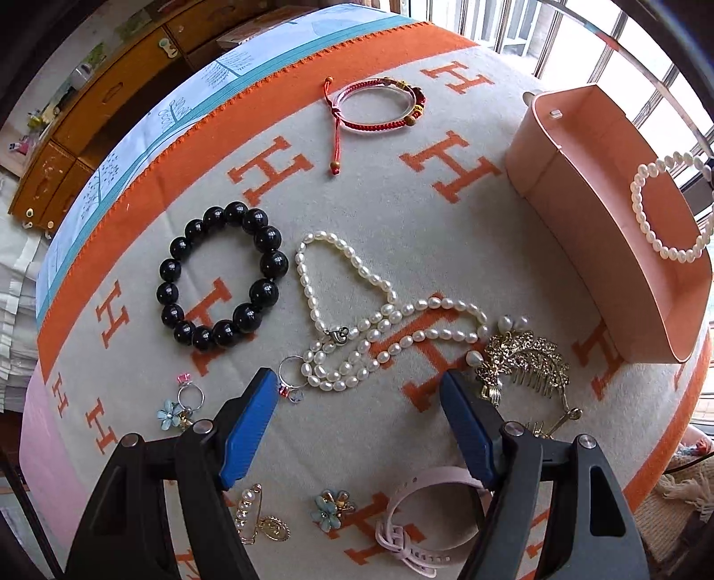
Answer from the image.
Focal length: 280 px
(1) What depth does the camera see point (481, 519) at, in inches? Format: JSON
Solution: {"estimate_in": 4.0}
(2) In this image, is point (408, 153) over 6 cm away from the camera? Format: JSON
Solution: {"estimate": true}
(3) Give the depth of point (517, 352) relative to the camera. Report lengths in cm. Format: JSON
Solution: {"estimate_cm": 11.8}
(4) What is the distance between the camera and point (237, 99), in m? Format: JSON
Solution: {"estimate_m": 0.181}
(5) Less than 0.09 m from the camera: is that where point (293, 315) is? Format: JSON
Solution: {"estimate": false}
